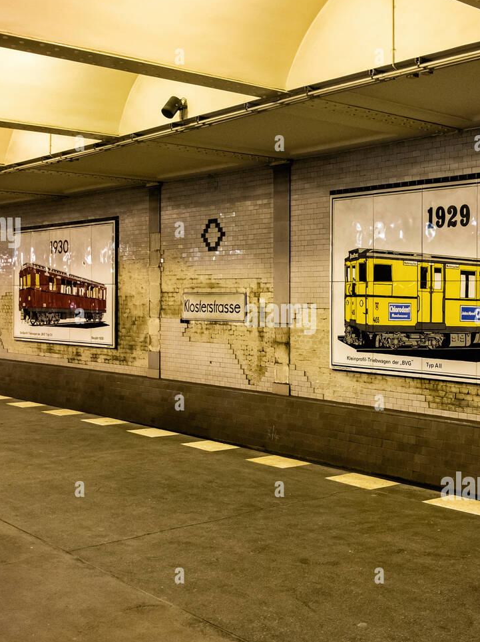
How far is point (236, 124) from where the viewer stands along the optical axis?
27.8 feet

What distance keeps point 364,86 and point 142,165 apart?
5.47 metres

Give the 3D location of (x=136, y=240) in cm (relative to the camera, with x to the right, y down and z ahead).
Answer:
(-179, -140, 1359)

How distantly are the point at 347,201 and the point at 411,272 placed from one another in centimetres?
147

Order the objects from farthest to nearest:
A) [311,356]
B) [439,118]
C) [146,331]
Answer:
[146,331] > [311,356] > [439,118]

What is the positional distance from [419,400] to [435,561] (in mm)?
3189

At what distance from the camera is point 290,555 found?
6128mm

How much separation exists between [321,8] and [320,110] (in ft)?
3.06

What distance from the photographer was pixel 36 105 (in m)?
9.27

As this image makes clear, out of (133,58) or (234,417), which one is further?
(234,417)

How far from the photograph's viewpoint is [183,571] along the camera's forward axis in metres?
5.75

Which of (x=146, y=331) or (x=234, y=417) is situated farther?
(x=146, y=331)

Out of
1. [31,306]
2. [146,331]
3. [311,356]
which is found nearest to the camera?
[311,356]

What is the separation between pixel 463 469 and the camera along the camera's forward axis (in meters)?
8.22

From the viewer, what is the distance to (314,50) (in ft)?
23.3

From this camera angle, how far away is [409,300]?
886 centimetres

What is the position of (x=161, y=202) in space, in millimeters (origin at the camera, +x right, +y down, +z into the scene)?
(-1309, -1981, 13047)

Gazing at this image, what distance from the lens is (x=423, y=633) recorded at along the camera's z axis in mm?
4594

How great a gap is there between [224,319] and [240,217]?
1.56m

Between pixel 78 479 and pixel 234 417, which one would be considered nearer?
pixel 78 479

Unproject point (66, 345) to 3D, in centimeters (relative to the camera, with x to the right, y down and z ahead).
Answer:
(-342, 49, 1541)

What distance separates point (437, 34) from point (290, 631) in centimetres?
472

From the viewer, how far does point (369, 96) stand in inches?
281
